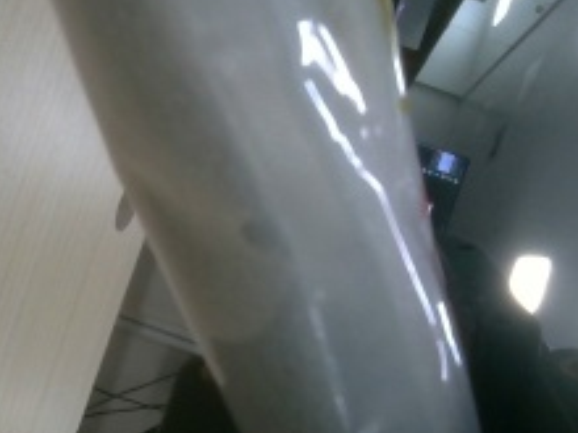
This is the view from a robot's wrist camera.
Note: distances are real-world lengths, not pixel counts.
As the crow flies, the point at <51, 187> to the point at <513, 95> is 408 centimetres.
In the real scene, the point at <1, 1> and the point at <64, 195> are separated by 16 centimetres, point to point.
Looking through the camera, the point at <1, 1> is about 26 centimetres away.
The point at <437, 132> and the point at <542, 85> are 77 centimetres apart.
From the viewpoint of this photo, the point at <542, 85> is 389 centimetres away.
